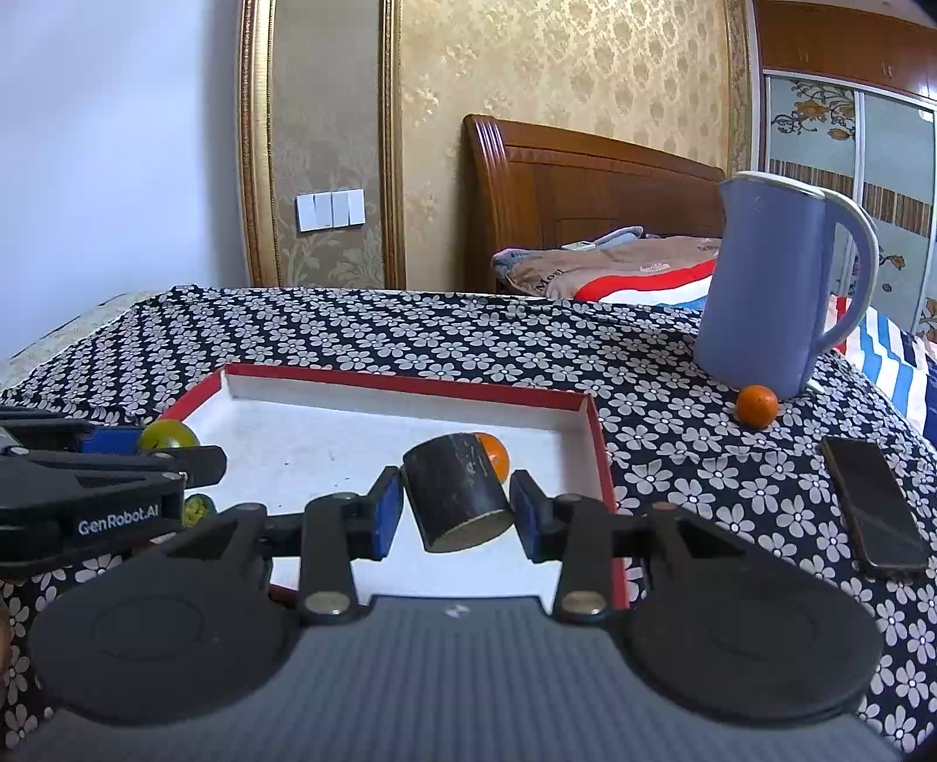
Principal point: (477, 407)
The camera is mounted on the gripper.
Operator: x, y, z in millimeters of the dark cylinder relative to the camera (x right, y up, z backward)?
Robot: (1, -38, -121)
Operator: What is the camera-relative position of the blue jug, in millimeters, with the axes x right, y up, z backward?
Robot: (320, 53, -372)
